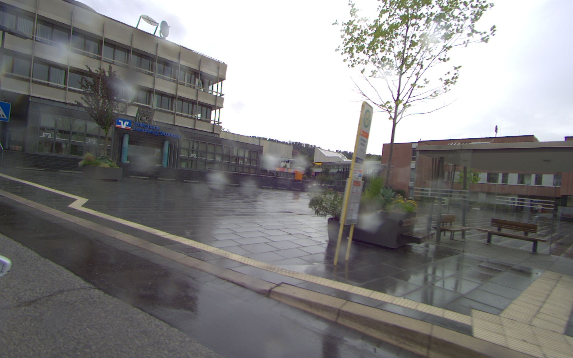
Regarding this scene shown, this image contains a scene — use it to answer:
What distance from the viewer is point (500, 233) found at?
9.47m

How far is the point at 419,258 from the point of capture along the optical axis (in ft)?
22.3

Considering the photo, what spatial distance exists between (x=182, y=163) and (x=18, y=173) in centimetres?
1450

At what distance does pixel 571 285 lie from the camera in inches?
224

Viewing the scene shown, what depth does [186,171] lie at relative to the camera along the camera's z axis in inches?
1017

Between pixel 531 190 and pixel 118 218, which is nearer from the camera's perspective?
pixel 118 218

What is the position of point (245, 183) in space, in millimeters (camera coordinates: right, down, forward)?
(-4064, -382, 28442)

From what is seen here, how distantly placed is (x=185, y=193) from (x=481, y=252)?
1319 centimetres

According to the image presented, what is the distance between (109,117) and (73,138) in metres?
10.2

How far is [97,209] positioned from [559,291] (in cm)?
1079

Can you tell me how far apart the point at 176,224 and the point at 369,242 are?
504cm

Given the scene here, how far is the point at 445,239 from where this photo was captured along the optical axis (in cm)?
988

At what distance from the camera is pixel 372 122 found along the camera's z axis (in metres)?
5.84

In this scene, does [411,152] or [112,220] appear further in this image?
[411,152]

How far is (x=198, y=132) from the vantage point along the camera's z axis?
36014mm

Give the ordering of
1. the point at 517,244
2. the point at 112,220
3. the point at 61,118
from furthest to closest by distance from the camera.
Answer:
the point at 61,118
the point at 517,244
the point at 112,220

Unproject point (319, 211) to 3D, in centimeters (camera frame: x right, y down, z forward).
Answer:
(80, 58, 738)

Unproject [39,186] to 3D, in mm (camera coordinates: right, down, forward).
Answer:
(-10002, -33, 11855)

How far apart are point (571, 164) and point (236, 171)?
31003mm

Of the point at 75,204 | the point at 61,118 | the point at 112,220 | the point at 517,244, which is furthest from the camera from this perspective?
the point at 61,118

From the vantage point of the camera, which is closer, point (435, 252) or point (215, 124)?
point (435, 252)

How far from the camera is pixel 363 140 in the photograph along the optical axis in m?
5.59

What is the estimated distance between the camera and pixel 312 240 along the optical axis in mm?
7474
